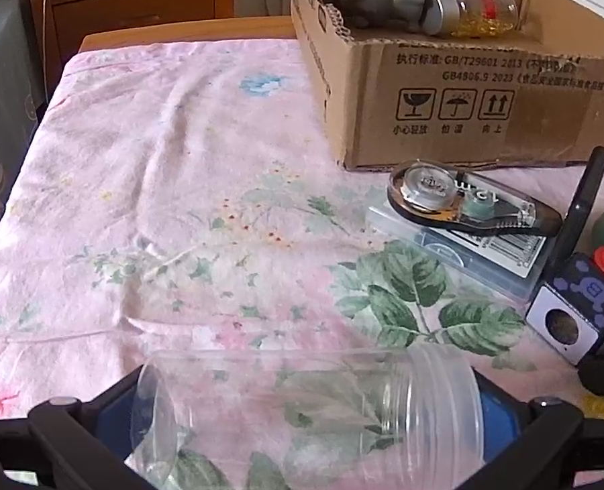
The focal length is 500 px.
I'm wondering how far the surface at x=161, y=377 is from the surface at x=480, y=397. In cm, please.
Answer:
about 8.3 cm
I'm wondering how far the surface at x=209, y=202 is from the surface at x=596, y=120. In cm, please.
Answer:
about 23.8 cm
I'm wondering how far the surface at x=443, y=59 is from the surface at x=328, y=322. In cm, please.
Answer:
about 14.0 cm
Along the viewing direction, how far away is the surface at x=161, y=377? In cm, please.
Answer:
about 12.7 cm
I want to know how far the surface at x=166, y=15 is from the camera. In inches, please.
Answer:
about 40.7 in
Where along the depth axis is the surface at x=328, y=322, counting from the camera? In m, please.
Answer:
about 0.199 m
